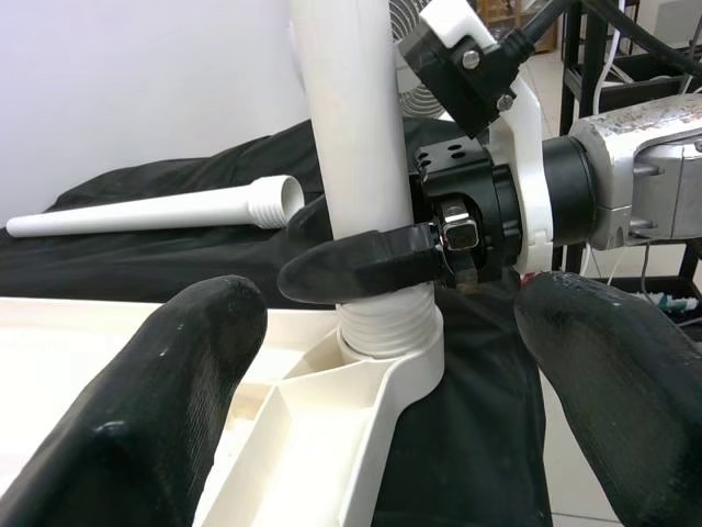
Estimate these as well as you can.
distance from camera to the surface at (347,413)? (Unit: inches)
Roughly 8.9 in from the viewpoint.

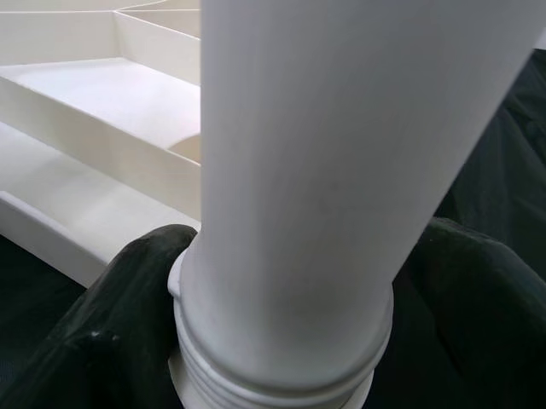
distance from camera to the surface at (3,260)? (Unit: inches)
Roughly 5.6 in from the viewpoint.

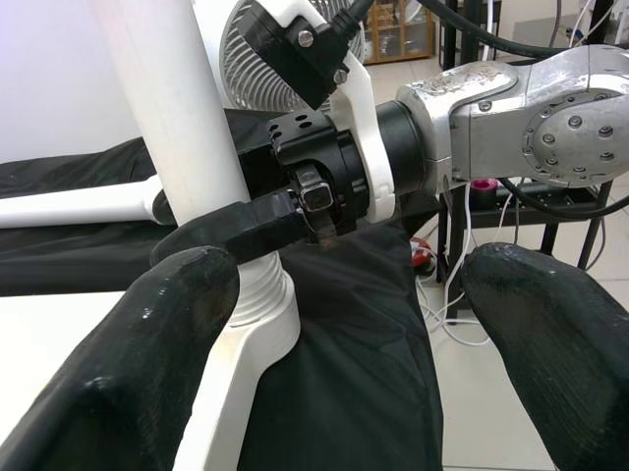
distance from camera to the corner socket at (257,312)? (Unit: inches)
Roughly 8.4 in from the viewpoint.

